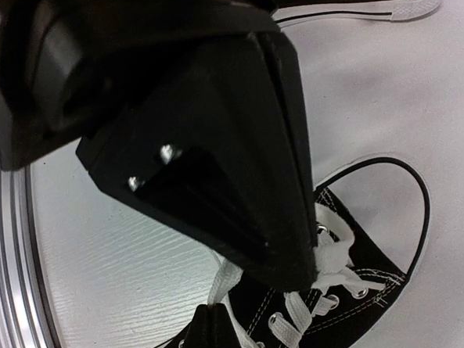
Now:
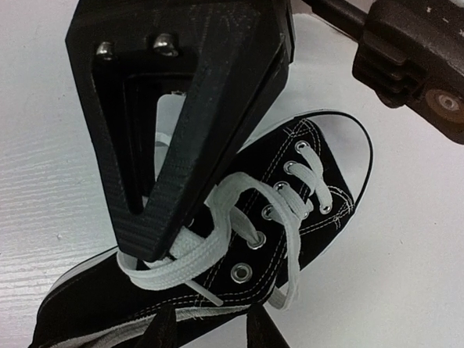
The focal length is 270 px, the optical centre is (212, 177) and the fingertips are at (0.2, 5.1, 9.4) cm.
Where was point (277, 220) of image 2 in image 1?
[276, 333]
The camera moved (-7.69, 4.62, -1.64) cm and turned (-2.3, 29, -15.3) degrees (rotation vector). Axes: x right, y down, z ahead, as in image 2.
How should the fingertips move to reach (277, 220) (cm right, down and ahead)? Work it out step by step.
Match in image 1: (276, 333)
Lens distortion: large, but it mostly cancels out here
Corrected for the turn = (276, 333) rotated by (2.3, -29, 15.3) degrees = (94, 319)
Shift in x = 94 − 277 = -183 px
Pixels from centre = 94 − 212 = -118 px
Depth = (focal length × move right − pixels from centre × move ahead) / shift = (270 × (-7.69) − (-118) × (-1.64)) / (-183) = (-2076.3 − 193.52) / (-183) = -2269.82 / (-183) = 12.4 cm
Right of the camera ≈ 3.1 cm
Down from the camera ≈ 2.1 cm
From the fingertips = (right, down, depth) − fingertips = (3.1, 2.1, 12.4) − (0.2, 5.1, 9.4) = (2.9, -3.0, 3.0) cm
Would the fingertips close on that exact spot? no
